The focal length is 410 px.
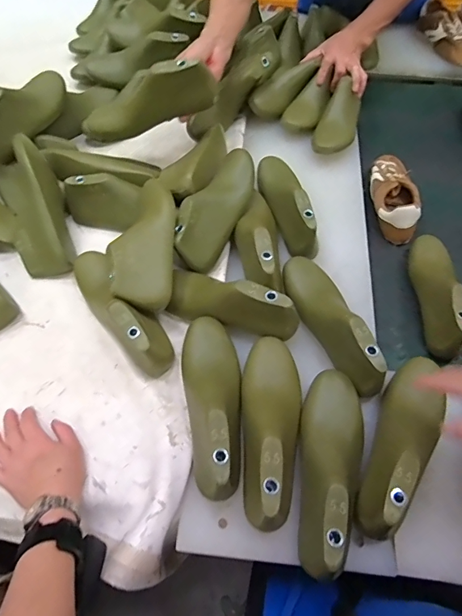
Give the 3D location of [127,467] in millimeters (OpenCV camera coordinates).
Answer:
(-126, 194, 497)

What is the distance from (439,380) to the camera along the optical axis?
0.376 meters

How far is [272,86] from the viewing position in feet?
2.660

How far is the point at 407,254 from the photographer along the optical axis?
726 millimetres

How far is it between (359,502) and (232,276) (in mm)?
362

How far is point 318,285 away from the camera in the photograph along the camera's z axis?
0.578m

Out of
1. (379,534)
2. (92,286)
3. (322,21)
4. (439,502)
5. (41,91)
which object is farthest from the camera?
(322,21)

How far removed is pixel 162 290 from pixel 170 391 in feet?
0.444

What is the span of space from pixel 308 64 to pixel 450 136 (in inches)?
14.44

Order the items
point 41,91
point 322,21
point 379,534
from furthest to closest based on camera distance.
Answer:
point 322,21, point 41,91, point 379,534

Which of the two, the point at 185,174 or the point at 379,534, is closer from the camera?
the point at 379,534

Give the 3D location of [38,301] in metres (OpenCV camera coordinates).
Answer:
(-0.295, -0.010, 0.625)

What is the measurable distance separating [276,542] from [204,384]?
19.3cm

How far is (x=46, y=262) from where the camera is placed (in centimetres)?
64.0

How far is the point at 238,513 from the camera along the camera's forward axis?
47.0 cm

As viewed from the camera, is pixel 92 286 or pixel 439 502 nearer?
pixel 439 502

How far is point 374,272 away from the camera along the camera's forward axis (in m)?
0.680

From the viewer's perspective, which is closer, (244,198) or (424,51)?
(244,198)

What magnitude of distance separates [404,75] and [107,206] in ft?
2.751

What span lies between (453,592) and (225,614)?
79.6cm

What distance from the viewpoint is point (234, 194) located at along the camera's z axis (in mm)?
635

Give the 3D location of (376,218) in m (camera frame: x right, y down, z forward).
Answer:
(0.265, -0.164, 0.744)

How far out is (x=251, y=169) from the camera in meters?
0.667
